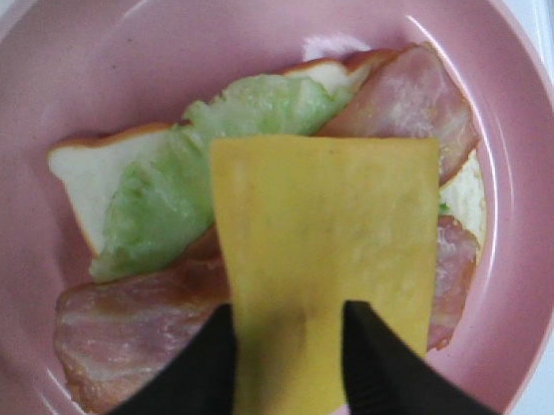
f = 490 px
Operator: fingers to the bacon strip seen at <410, 100> how far
In cm, please. Roughly is fine. Number only.
Robot: 8
Operator: how much do i slide the jaws over and up or down so they're lined up on the thin yellow cheese slice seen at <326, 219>
In cm, please. Roughly is fine.
Robot: right by 1, up by 3
Operator: How much more must the gripper move forward for its fingers to be level with the thin yellow cheese slice in cm? Roughly is fine. Number only.
Robot: 1
